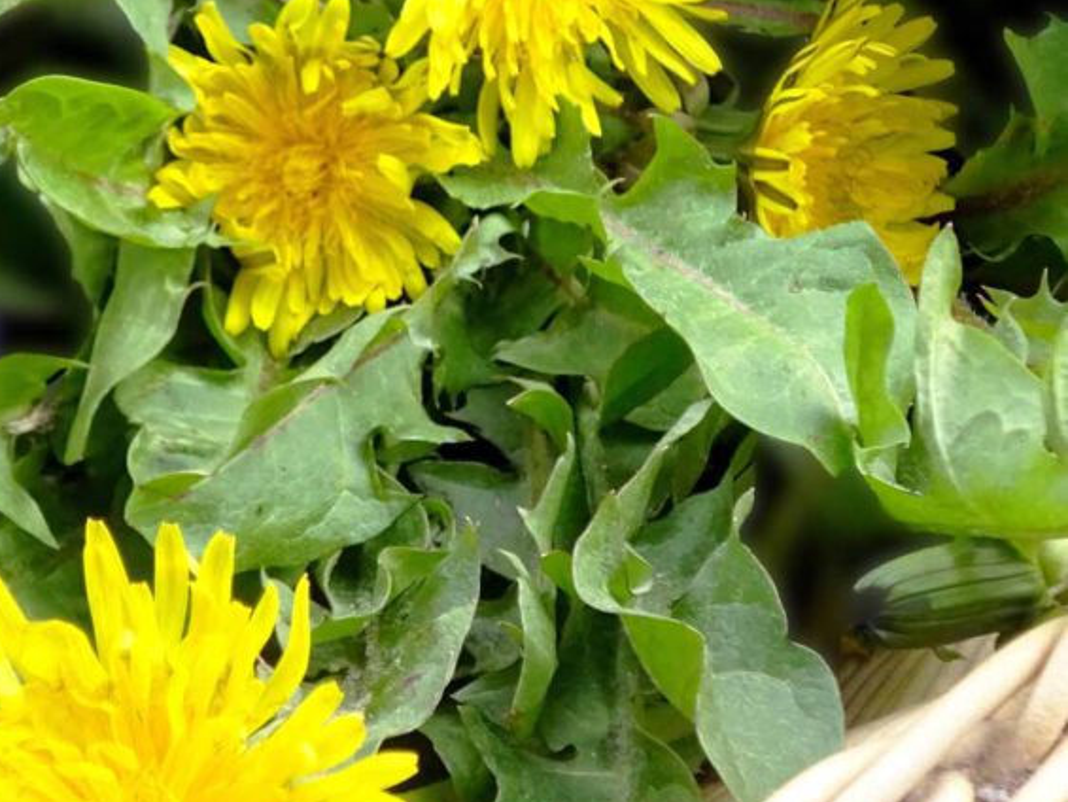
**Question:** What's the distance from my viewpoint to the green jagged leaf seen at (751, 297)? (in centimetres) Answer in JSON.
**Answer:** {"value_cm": 25}

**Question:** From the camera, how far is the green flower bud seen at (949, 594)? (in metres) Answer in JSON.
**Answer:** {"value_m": 0.24}

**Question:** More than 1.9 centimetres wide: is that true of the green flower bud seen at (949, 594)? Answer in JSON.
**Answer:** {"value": false}

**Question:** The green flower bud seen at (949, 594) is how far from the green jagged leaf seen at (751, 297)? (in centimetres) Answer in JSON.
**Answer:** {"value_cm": 3}

